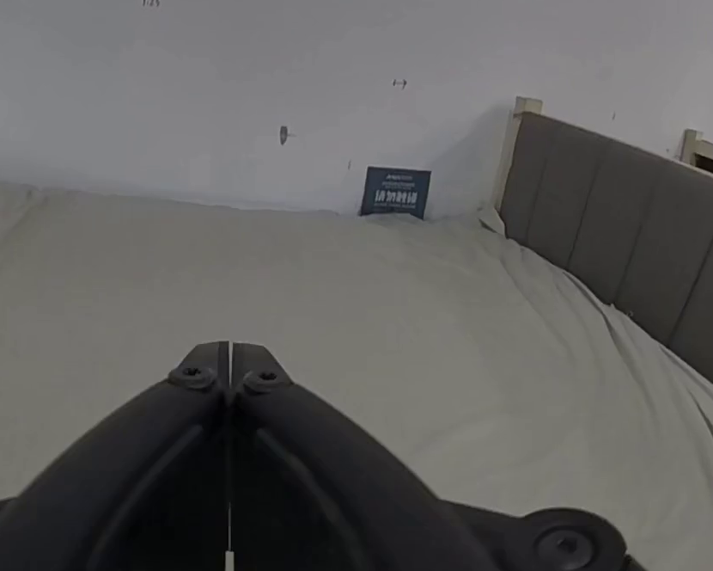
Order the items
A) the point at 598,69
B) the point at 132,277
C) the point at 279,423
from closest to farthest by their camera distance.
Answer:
the point at 279,423
the point at 132,277
the point at 598,69

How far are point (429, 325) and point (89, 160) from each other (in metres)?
0.838

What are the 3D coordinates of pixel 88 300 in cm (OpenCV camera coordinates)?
(-37.4, 3.8, 62.8)

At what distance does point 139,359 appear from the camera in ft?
1.837

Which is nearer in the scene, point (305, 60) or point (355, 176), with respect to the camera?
point (305, 60)

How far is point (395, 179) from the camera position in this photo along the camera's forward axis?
1.235 metres

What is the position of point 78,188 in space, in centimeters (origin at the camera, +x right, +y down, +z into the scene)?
(-66.0, -20.8, 101.9)

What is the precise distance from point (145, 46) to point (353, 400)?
0.859 meters

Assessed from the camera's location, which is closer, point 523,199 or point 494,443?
point 494,443

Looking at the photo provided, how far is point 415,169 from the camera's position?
123.9 centimetres

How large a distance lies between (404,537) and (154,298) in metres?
0.690

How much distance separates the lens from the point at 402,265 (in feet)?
3.127

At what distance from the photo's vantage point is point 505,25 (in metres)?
1.125

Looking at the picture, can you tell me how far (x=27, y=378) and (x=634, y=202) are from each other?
96.1cm

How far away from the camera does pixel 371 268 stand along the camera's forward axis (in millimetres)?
920

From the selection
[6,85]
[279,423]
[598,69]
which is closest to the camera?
[279,423]

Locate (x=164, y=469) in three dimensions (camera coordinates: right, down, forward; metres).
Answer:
(-0.029, 0.032, 0.075)

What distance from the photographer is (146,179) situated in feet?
3.463

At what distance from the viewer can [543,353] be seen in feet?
2.396

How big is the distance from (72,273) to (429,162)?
0.898 metres

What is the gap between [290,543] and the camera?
0.085 metres

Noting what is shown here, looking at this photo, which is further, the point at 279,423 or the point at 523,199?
the point at 523,199

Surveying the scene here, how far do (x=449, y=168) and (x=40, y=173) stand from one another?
3.424 ft
